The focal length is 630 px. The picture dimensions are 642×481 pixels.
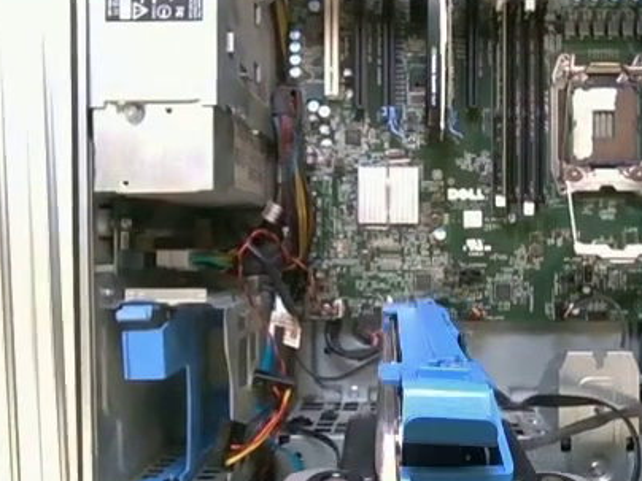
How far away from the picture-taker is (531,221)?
44.9 centimetres

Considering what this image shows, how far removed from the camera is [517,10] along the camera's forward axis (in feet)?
1.448

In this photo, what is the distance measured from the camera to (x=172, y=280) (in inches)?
15.02

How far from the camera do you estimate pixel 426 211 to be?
18.06 inches

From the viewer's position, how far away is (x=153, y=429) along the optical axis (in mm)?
414

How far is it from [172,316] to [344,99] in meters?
0.208

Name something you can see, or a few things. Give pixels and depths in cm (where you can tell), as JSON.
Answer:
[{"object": "disk", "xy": [445, 432], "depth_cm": 10.9}, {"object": "motherboard", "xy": [510, 194], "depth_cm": 44.0}, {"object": "loose cables", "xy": [264, 275]}]

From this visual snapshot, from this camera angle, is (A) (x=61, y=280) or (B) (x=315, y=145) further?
(A) (x=61, y=280)

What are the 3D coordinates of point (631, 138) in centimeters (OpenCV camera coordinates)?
(22.6, -7.4, 43.8)

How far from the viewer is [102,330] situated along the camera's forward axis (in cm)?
34.8

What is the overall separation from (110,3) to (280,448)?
10.45 inches

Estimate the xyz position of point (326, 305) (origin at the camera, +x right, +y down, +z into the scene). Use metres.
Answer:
(0.005, 0.048, 0.467)

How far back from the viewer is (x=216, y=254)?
415 millimetres

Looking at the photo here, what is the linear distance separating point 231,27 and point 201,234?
158 mm

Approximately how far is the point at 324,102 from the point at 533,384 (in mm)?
264

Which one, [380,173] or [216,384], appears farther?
[380,173]

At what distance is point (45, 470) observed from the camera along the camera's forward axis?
1.700ft

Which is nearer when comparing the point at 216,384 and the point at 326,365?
the point at 216,384
